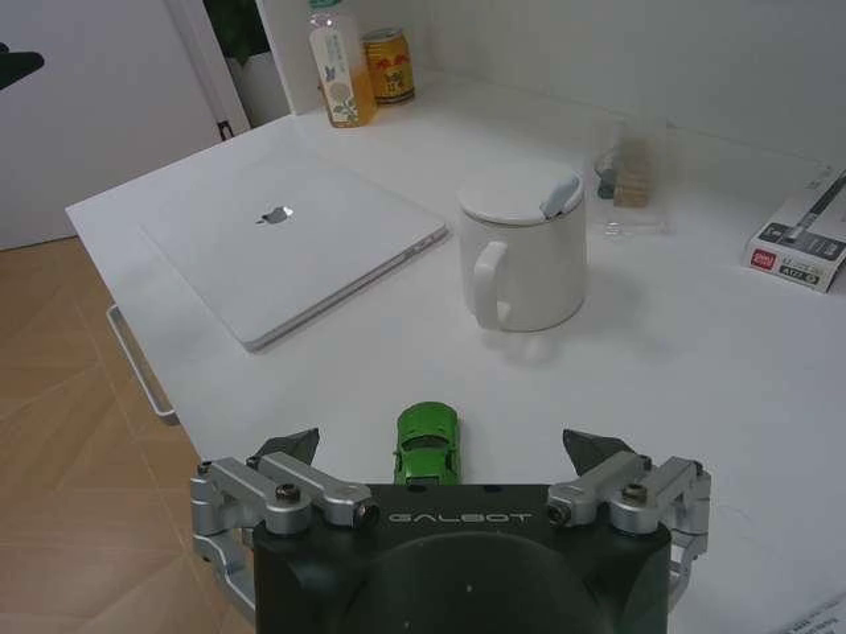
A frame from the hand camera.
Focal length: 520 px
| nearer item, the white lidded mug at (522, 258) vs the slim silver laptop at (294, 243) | white lidded mug |
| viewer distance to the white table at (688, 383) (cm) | 32.7 |
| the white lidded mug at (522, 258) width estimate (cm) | 8.7 |
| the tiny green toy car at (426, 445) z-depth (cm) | 29.9 |
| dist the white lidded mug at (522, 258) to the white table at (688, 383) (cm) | 13.2 |
